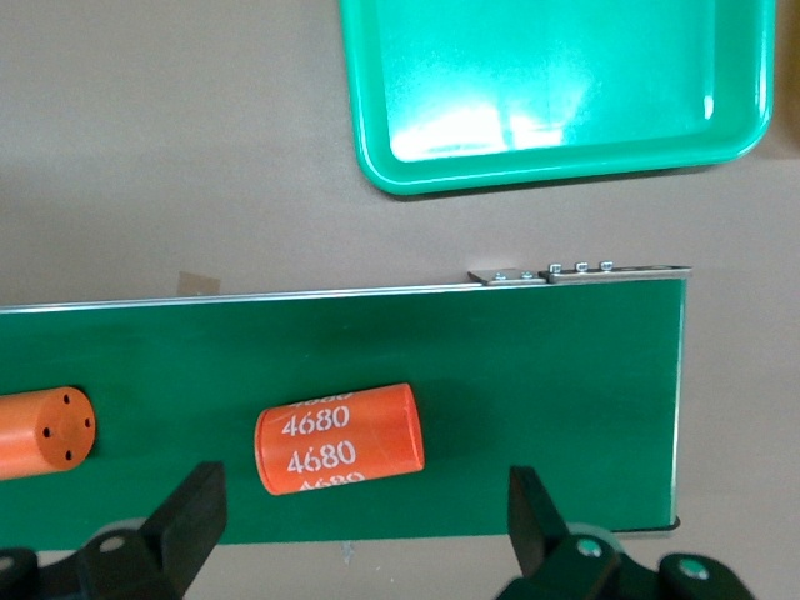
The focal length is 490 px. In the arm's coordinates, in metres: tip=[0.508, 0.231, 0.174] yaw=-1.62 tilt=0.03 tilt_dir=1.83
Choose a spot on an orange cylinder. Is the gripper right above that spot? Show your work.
Orange cylinder: pixel (345, 438)
Spot straight below the gripper: (384, 402)
Error right in the picture ≈ -0.018 m
Error up in the picture ≈ -0.016 m
Picture right, in the arm's axes = (cos(yaw), sin(yaw)) = (cos(-1.62), sin(-1.62)) = (-0.049, -0.999)
Picture up, in the arm's axes = (-sin(yaw), cos(yaw)) = (0.999, -0.049)
Move = error right * picture right + error up * picture up = -0.018 * (-0.049, -0.999) + (-0.016) * (0.999, -0.049) = (-0.015, 0.019) m
New position = tip + move = (0.508, 0.231) + (-0.015, 0.019) = (0.493, 0.250) m
Length of the move = sqrt((-0.015)^2 + 0.019^2) = 0.024 m
Lined up (within 0.02 m)? 0.024 >= 0.02, so no
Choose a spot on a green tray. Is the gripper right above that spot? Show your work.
Green tray: pixel (473, 94)
Spot straight below the gripper: (384, 402)
Error right in the picture ≈ 0.056 m
Error up in the picture ≈ 0.173 m
Picture right, in the arm's axes = (cos(yaw), sin(yaw)) = (cos(-1.62), sin(-1.62)) = (-0.049, -0.999)
Picture up, in the arm's axes = (-sin(yaw), cos(yaw)) = (0.999, -0.049)
Move = error right * picture right + error up * picture up = 0.056 * (-0.049, -0.999) + 0.173 * (0.999, -0.049) = (0.170, -0.064) m
New position = tip + move = (0.508, 0.231) + (0.170, -0.064) = (0.678, 0.167) m
Length of the move = sqrt(0.170^2 + (-0.064)^2) = 0.182 m
Lined up (within 0.02 m)? 0.182 >= 0.02, so no
